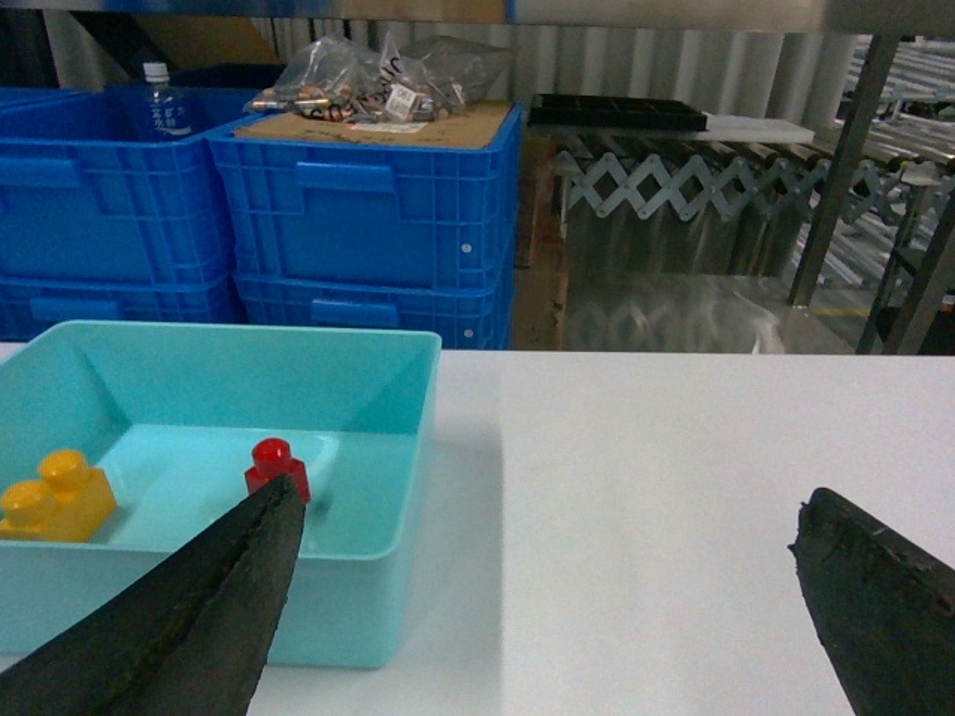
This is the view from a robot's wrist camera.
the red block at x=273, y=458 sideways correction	Left by 16cm
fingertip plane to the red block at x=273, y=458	24cm
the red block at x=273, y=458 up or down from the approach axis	Down
